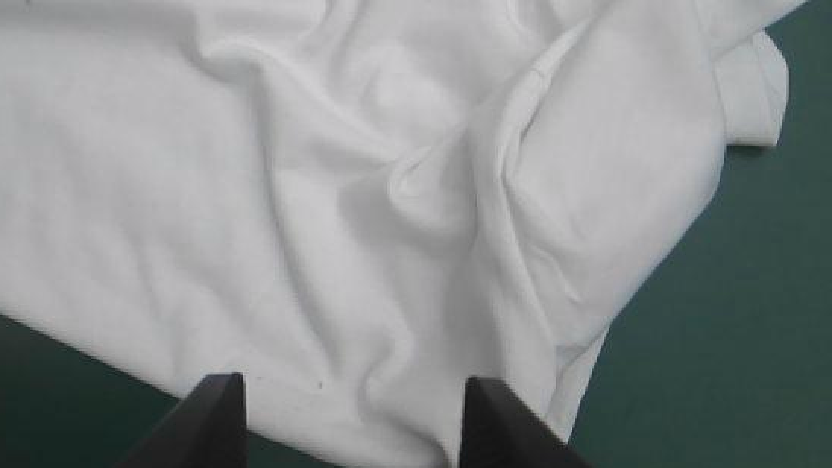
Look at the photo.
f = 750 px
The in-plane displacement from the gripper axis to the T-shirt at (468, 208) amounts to 1.8 inches right and 0.8 inches down.
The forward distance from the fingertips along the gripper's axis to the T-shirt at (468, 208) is 6.8 inches.
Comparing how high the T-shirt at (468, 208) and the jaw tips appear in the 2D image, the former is higher.
